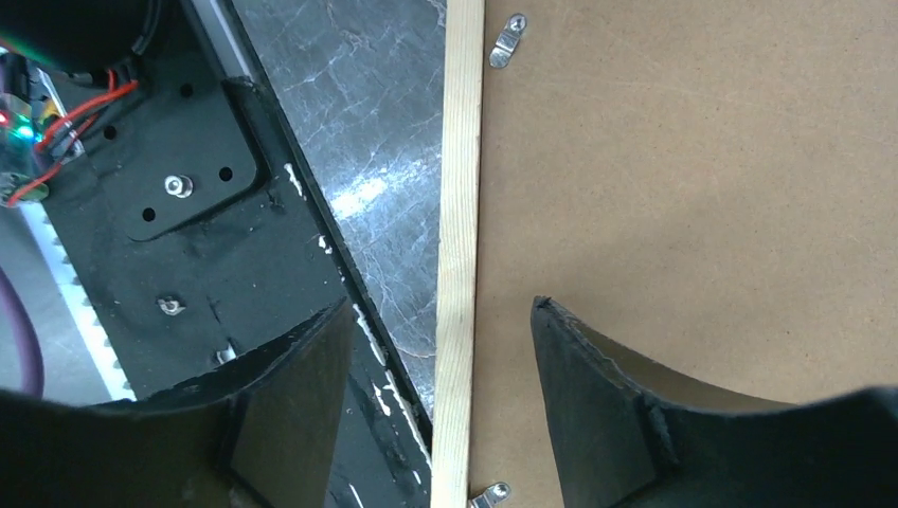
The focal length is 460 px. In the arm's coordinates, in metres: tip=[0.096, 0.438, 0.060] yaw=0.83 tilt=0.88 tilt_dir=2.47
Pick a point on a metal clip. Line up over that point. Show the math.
Metal clip: at (506, 42)
Going straight down, the gripper lands at: (451, 294)
Error right in the image ≈ 0.022 m
Error up in the image ≈ 0.106 m
Image right, in the arm's axes = (cos(yaw), sin(yaw)) = (cos(0.83), sin(0.83)) = (0.675, 0.738)
Image up, in the arm's axes = (-sin(yaw), cos(yaw)) = (-0.738, 0.675)
Move = error right × image right + error up × image up = 0.022 × (0.675, 0.738) + 0.106 × (-0.738, 0.675) = (-0.063, 0.088) m
Target = tip + move = (0.096, 0.438) + (-0.063, 0.088) = (0.033, 0.526) m
Length of the move = √((-0.063)² + 0.088²) = 0.108 m
Already lined up (within 0.02 m)? 0.108 ≥ 0.02, so no
